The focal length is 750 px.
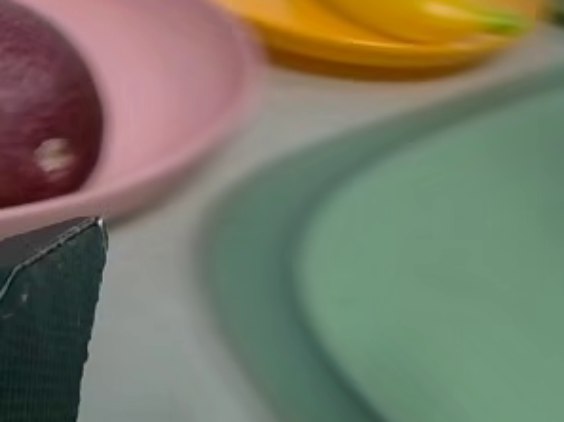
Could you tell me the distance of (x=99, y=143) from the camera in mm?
201

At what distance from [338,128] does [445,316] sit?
97mm

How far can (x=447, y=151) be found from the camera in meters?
0.261

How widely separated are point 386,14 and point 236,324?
0.628 feet

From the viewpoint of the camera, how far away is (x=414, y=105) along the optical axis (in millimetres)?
291

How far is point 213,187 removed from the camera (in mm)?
229

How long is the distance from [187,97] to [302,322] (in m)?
0.102

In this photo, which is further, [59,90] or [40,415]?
[59,90]

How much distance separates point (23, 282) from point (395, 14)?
275 mm

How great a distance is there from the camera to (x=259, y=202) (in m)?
0.223

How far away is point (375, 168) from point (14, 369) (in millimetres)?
183

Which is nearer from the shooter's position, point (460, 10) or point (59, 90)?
point (59, 90)

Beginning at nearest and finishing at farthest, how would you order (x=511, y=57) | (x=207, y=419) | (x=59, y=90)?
(x=207, y=419)
(x=59, y=90)
(x=511, y=57)

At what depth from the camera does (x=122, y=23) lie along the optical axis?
29.6 cm

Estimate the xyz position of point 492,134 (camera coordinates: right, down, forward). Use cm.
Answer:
(7.8, -2.9, 27.7)

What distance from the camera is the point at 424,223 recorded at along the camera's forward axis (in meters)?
0.223

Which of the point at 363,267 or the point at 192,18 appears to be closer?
the point at 363,267

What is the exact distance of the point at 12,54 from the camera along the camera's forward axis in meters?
0.187

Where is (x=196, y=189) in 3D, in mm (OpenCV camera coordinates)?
(-26, -7, 227)

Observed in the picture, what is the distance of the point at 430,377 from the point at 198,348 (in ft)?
0.176

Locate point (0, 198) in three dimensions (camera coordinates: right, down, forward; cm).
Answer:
(-6.9, -0.3, 18.5)

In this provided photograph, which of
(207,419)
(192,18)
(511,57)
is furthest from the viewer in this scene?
(511,57)

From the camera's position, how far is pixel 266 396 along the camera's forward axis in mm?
166
